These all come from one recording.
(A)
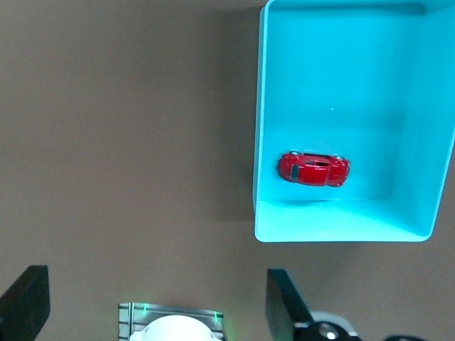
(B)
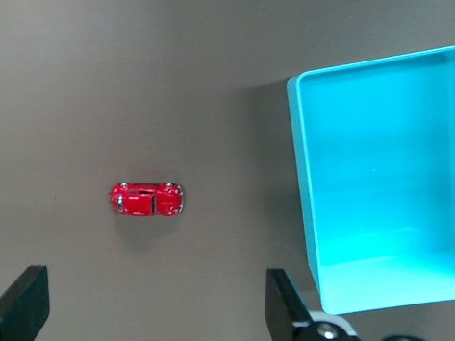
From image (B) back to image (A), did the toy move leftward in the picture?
no
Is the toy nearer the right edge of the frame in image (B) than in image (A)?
no
